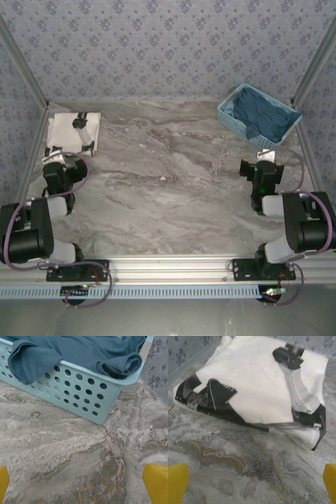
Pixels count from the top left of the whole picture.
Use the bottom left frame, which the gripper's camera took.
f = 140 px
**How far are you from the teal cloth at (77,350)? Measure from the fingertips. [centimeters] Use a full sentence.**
The distance separating the teal cloth at (77,350) from the fingertips is 18.0 centimeters.

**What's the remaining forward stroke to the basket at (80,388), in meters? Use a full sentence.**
The approach-axis offset between the TCP and the basket at (80,388) is 0.102 meters.

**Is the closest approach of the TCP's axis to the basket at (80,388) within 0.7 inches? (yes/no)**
no

